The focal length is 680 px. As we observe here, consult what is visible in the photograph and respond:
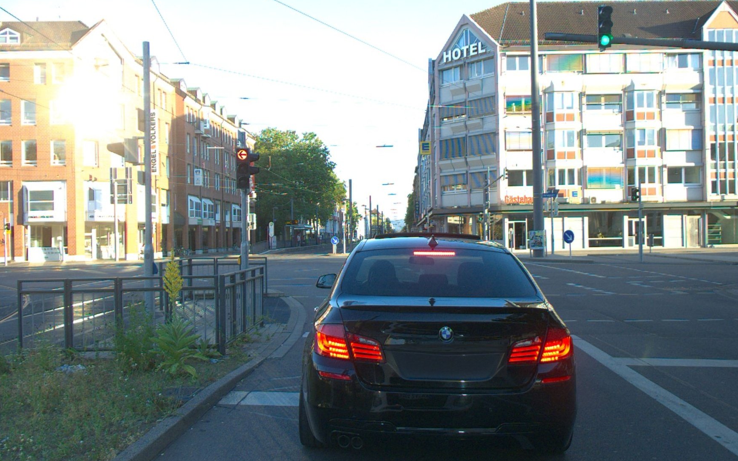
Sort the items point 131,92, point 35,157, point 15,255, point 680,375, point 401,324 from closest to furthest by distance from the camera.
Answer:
1. point 401,324
2. point 680,375
3. point 15,255
4. point 131,92
5. point 35,157

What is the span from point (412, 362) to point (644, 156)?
5834cm

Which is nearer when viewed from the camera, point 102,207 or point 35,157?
point 102,207

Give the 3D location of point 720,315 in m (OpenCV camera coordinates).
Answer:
(6.48, 1.49, 12.61)

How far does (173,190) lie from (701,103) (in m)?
50.6

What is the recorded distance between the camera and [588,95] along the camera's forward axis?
5766 centimetres

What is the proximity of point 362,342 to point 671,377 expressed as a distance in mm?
4655

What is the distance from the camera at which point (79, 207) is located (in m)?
57.6

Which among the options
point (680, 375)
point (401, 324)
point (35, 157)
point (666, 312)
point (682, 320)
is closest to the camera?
point (401, 324)

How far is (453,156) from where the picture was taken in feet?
199

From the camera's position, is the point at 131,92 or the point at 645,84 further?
the point at 131,92

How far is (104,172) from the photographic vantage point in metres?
59.1

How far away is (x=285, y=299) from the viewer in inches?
614

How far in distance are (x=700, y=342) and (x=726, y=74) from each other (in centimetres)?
5788

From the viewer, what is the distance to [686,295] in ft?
53.6

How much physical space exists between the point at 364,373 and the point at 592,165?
187 ft

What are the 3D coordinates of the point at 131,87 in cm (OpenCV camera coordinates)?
(-2108, -1209, 6089)

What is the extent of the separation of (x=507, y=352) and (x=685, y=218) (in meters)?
59.7

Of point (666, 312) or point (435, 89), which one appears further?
point (435, 89)

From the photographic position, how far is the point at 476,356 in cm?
392

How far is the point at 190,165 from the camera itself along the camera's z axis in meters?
77.7

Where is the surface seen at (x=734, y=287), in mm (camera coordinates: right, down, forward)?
(9679, 1449, 18090)

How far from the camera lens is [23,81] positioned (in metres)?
57.3
